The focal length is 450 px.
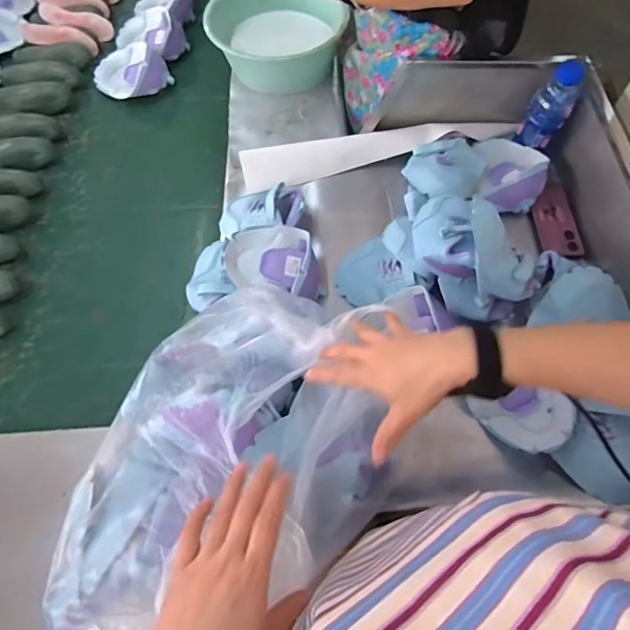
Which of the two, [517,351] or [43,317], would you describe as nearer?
[517,351]

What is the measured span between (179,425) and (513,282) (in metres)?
0.463

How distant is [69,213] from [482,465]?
0.859m

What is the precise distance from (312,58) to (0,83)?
702 mm

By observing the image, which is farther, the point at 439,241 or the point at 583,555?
the point at 439,241

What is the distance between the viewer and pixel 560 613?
0.751 feet

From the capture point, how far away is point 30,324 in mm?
803

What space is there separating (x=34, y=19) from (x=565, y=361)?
141.5cm

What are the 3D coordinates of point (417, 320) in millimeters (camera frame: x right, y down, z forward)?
(161, 3, 694)

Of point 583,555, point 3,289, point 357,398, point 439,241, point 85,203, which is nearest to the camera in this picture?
point 583,555

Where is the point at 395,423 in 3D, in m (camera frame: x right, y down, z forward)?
(0.072, 0.091, 0.408)

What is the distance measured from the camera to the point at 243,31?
94.9 cm

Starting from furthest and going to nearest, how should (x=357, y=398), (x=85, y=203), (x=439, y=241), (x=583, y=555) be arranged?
1. (x=85, y=203)
2. (x=439, y=241)
3. (x=357, y=398)
4. (x=583, y=555)

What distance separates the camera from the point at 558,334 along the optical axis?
379 mm

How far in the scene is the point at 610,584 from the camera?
23.0 cm

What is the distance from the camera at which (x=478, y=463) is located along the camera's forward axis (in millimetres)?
657

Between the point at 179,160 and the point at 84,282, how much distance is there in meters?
0.312

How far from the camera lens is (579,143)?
73.5cm

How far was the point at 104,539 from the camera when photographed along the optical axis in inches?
20.20

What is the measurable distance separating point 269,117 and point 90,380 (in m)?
0.609

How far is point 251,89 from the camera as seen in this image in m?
0.958

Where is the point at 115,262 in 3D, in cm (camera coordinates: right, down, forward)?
(-36.7, -10.5, 85.2)
